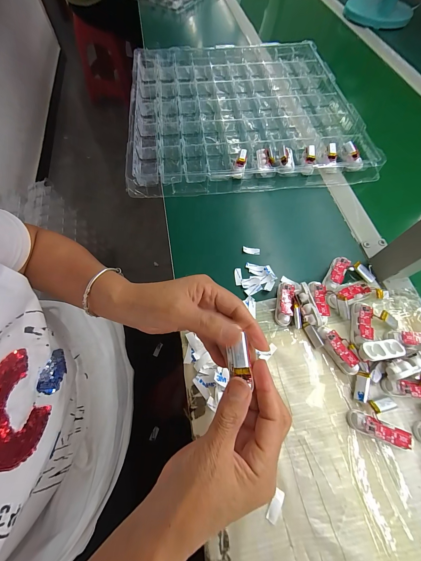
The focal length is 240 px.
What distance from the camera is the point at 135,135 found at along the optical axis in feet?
1.399

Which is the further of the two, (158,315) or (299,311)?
(299,311)

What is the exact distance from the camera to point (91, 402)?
324mm

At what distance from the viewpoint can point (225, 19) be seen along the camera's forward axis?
77.6 centimetres

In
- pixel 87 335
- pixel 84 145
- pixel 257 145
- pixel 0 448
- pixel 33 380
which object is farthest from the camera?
pixel 84 145

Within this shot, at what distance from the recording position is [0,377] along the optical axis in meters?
0.209

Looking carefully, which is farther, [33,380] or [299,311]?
[299,311]

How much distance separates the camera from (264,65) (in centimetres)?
56.1

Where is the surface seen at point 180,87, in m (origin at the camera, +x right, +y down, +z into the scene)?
(-0.071, -0.461, 0.527)

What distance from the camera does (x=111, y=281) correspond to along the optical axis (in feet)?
0.842

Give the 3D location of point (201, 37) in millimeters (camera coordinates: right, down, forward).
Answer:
(-36, -910, 816)

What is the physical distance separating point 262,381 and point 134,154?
16.38 inches

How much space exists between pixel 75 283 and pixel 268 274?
26.4cm

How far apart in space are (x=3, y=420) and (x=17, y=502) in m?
0.064

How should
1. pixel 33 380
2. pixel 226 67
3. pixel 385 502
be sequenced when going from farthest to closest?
pixel 226 67
pixel 385 502
pixel 33 380

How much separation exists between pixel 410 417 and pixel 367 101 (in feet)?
3.964

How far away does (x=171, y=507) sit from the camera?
176 mm

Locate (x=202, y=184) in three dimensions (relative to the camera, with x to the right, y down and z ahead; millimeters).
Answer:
(-16, -178, 421)

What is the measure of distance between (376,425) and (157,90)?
2.344ft

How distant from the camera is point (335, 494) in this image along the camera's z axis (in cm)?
26.9

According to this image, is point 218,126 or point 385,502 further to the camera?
point 218,126

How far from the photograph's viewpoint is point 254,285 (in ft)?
1.167

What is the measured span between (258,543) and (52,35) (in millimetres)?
2793
